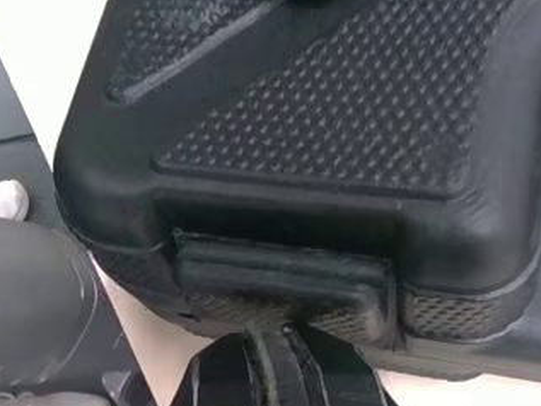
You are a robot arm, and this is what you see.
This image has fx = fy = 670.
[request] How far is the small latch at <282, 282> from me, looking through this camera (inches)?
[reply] 3.5 in
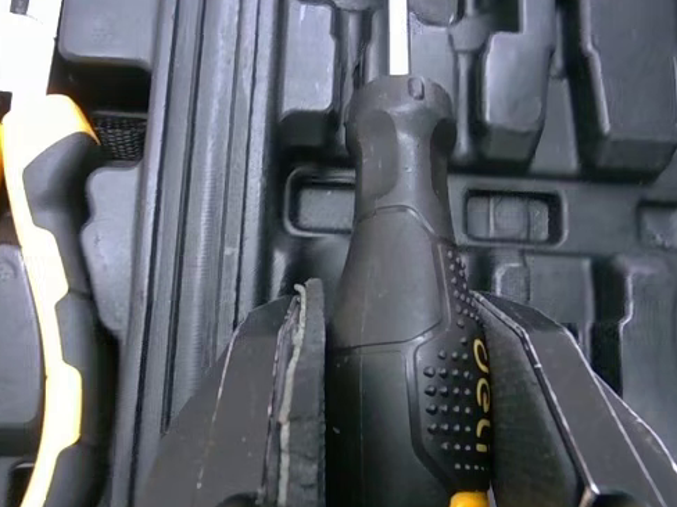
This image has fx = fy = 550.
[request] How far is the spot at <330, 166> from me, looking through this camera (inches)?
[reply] 5.3 in
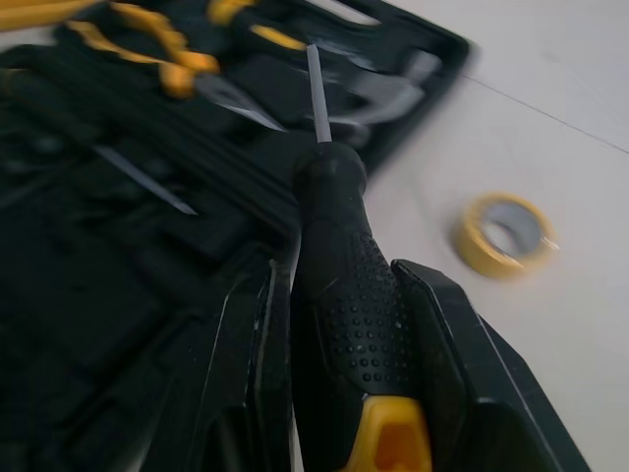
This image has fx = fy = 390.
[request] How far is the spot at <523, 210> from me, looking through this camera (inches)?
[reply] 8.8 in
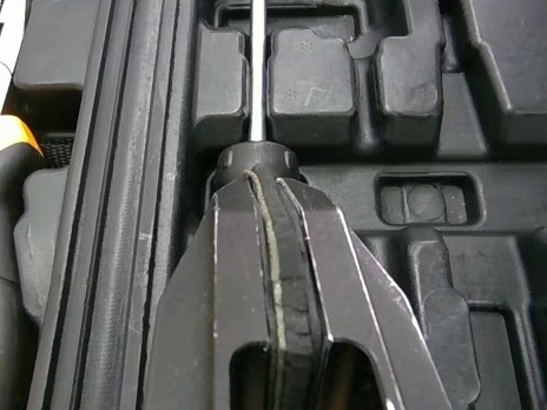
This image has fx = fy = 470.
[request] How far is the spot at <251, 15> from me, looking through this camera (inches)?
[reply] 5.2 in
